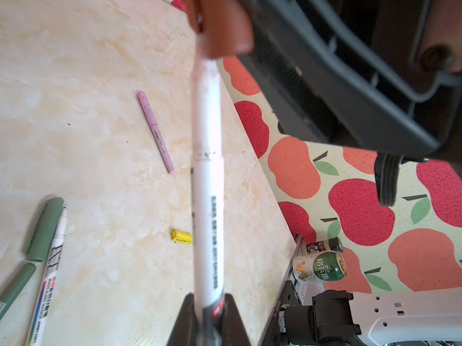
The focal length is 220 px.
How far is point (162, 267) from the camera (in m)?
0.300
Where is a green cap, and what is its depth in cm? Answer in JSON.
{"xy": [37, 248], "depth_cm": 20.2}
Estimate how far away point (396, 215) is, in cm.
58.2
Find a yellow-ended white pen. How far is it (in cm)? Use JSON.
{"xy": [35, 335], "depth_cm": 18.2}
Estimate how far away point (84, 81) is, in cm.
31.0
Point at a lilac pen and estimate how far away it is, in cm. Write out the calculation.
Location: (142, 98)
Edge pixels: (139, 91), (172, 173)
Size in pixels = √((172 − 139)² + (173 − 91)²) = 88 px
Physical size ≈ 14.0 cm
Depth = focal length × physical size ÷ size in pixels = 220 × 14.0 ÷ 88 = 35.0 cm
